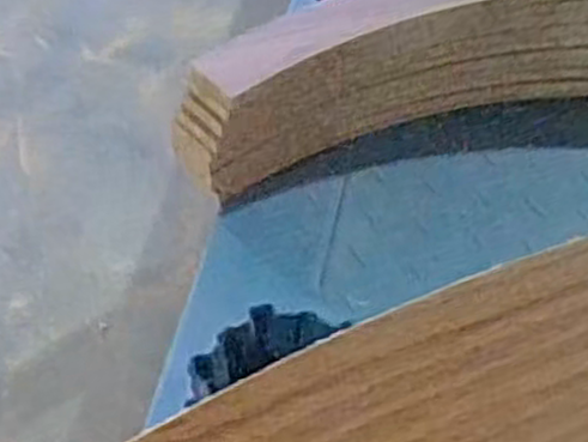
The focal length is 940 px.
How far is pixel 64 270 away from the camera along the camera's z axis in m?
0.85

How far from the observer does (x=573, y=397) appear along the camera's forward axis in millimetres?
201

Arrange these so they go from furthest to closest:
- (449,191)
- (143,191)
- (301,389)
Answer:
(143,191) → (449,191) → (301,389)

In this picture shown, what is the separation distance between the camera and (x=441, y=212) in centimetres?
75.2

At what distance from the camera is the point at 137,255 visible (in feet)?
2.82

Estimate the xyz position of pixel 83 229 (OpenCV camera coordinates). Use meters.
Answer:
(-0.198, 0.008, 0.883)

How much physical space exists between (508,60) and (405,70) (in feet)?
0.31

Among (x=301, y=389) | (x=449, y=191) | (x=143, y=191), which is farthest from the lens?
(x=143, y=191)

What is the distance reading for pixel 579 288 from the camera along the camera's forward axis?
208 millimetres

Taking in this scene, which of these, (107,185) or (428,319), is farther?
(107,185)

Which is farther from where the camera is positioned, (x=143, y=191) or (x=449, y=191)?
(x=143, y=191)

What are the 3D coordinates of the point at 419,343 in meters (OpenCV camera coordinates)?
(0.026, 0.025, 0.195)

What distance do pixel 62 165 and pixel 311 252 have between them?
332 millimetres

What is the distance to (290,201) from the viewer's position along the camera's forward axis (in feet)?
2.42

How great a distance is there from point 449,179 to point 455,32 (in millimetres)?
123

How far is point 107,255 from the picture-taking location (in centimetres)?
86.2

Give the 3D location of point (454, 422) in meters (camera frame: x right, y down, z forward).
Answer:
(0.033, 0.042, 0.193)

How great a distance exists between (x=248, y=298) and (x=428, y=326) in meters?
0.48

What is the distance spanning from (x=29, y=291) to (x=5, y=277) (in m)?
0.03

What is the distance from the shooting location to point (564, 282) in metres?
0.21

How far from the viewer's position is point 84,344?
80.3 centimetres

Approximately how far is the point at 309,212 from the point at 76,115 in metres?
0.34
